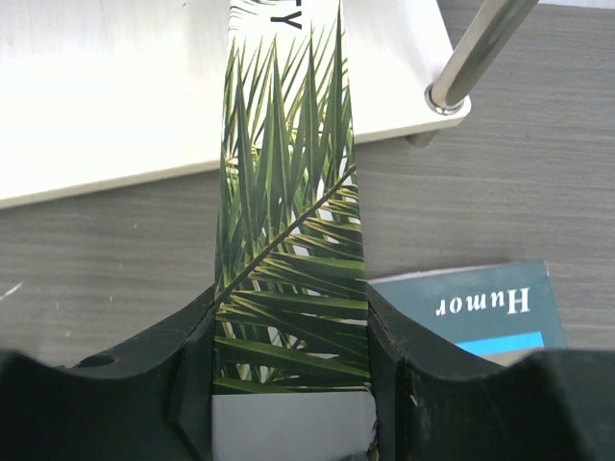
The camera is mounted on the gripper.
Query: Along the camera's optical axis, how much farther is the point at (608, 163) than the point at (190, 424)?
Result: 12.4 inches
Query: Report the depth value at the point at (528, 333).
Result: 12.2 inches
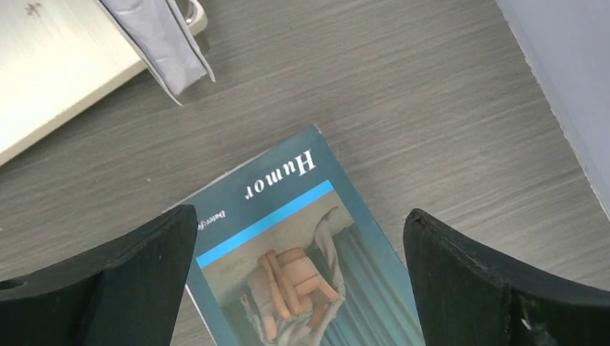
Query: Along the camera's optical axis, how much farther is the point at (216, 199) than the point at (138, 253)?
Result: 10.6 inches
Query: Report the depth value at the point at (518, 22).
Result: 17.1 inches
